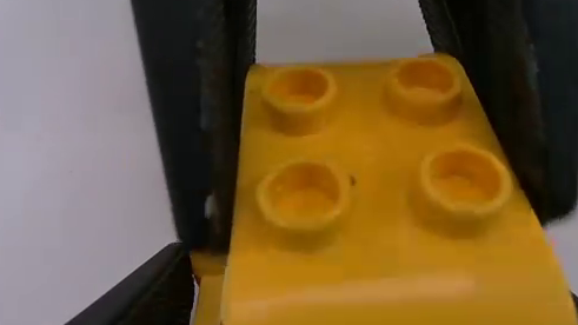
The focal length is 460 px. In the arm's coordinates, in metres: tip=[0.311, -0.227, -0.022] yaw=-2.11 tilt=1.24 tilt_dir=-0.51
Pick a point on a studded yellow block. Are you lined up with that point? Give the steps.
Studded yellow block: at (384, 201)
Going straight down, the gripper lands at: (336, 266)
Gap right in the picture ≈ 0.010 m
Gap up in the picture ≈ -0.015 m (measured in the arm's xy plane; from this camera angle, the point appears above the landing spot)
Picture right, in the arm's axes = (cos(yaw), sin(yaw)) = (cos(-2.11), sin(-2.11)) = (-0.513, -0.858)
Picture up, in the arm's axes = (-sin(yaw), cos(yaw)) = (0.858, -0.513)
Move = gap right × picture right + gap up × picture up = 0.010 × (-0.513, -0.858) + (-0.015) × (0.858, -0.513) = (-0.018, -0.001) m
Target = tip + move = (0.311, -0.227) + (-0.018, -0.001) = (0.293, -0.228) m
Length of the move = √((-0.018)² + (-0.001)²) = 0.018 m
Lined up (within 0.02 m)? 0.018 < 0.02, so yes
